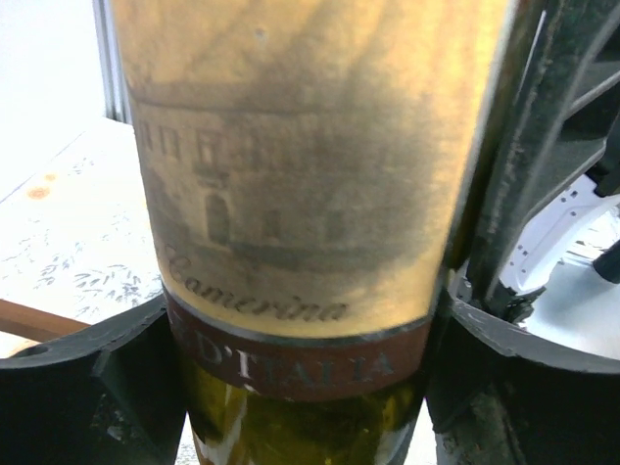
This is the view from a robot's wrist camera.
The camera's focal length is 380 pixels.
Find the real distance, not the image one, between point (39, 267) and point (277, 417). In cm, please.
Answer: 58.2
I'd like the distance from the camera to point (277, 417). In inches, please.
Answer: 3.2
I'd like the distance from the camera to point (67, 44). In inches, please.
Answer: 24.9
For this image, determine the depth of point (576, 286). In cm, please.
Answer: 76.7
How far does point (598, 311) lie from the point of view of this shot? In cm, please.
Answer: 72.8
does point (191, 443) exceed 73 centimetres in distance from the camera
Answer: No.
